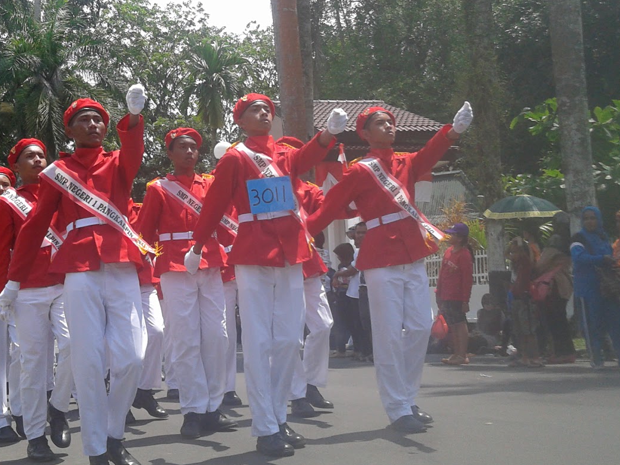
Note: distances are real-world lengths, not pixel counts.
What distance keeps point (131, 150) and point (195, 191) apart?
8.41 feet

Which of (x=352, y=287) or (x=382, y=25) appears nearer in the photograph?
(x=352, y=287)

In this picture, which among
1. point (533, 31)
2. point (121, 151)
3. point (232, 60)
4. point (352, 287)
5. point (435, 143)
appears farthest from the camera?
point (232, 60)

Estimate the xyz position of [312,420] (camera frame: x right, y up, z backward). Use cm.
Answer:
(2, -153, -755)

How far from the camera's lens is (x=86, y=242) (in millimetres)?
5535

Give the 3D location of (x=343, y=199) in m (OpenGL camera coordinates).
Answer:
(0.25, 0.25, -7.06)

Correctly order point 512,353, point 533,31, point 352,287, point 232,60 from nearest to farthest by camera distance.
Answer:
point 512,353, point 352,287, point 533,31, point 232,60

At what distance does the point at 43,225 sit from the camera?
19.2 ft

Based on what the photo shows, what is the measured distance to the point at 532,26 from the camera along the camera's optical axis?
90.2 feet

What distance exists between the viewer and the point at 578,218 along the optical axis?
1331 centimetres

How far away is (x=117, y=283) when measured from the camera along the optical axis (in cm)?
562

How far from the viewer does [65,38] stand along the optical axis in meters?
32.5

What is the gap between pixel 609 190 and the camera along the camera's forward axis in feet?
52.0

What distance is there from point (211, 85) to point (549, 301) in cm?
2715

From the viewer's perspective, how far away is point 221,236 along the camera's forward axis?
26.7 feet

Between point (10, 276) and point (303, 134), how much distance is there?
11.1 meters

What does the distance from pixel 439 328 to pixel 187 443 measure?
789 centimetres

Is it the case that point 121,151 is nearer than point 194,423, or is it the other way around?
point 121,151

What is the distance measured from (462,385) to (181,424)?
327cm

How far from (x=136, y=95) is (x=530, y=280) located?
7951mm

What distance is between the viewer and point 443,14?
3806 cm

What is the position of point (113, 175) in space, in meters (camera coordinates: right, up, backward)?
(-1.25, 0.37, -5.88)

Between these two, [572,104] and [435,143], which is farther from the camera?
[572,104]
